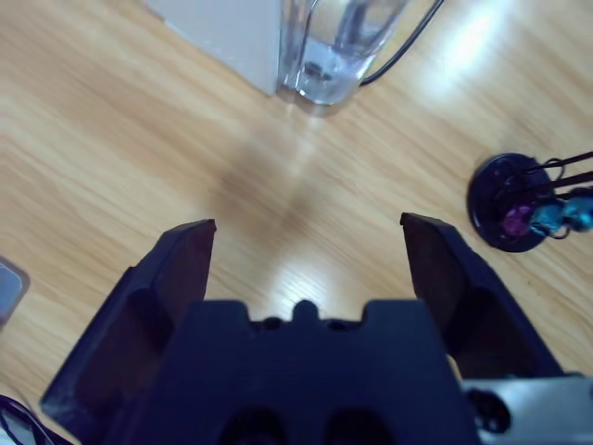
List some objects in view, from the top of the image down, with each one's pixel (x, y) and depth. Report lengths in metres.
black cable: [413, 36]; 0.296 m
clear glass cup: [328, 47]; 0.197 m
black jewelry stand: [504, 192]; 0.301 m

